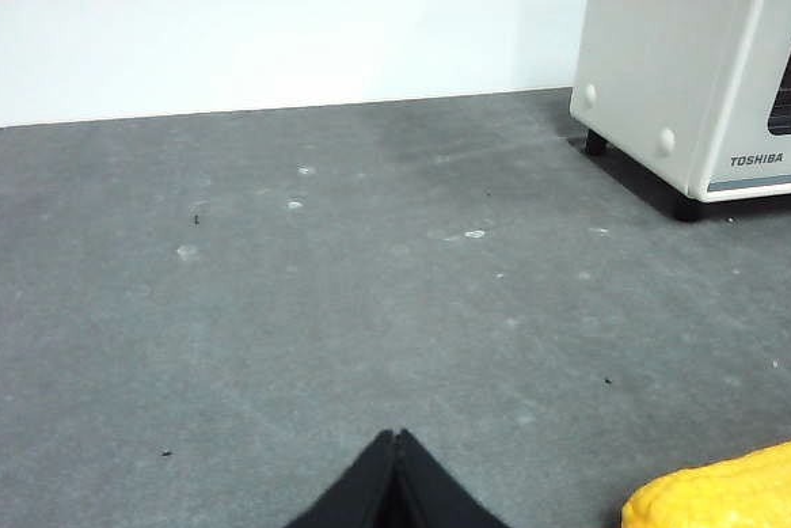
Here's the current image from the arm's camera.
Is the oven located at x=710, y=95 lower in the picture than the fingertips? No.
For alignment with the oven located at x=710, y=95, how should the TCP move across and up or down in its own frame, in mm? It's 204 millimeters to the right and 71 millimeters up.
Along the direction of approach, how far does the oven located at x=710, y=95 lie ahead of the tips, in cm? The oven located at x=710, y=95: 32.5 centimeters.
